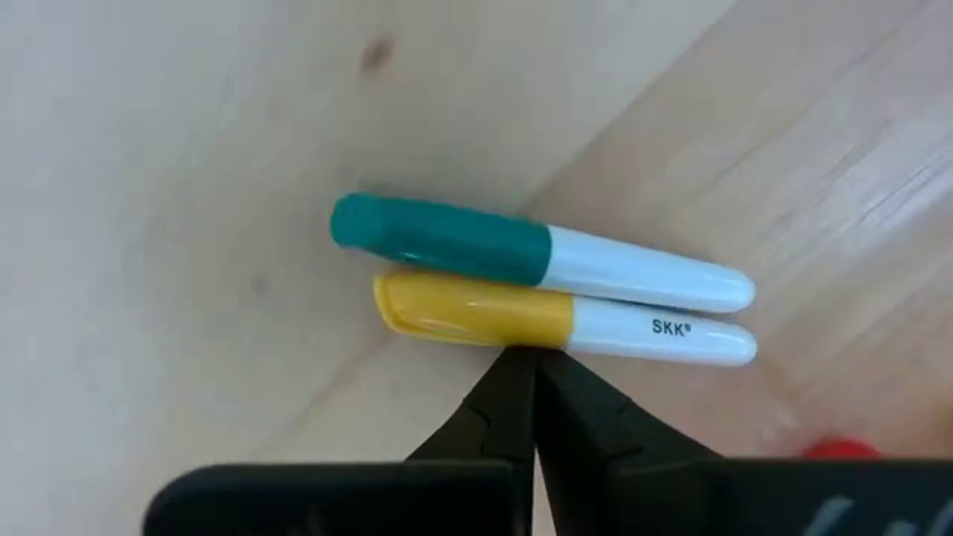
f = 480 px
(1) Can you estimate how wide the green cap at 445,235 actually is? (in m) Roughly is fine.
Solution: About 0.01 metres, judging by the image.
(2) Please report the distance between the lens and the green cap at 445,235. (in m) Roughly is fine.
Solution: The depth is 0.08 metres.
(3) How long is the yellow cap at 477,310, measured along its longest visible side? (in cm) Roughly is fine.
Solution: Approximately 4 centimetres.
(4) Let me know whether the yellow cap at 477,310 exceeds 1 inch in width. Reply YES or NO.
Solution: NO
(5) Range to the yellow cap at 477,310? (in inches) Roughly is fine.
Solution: Somewhere near 4 inches.
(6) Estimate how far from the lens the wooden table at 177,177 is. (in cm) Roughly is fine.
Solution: Looks like 8 centimetres.
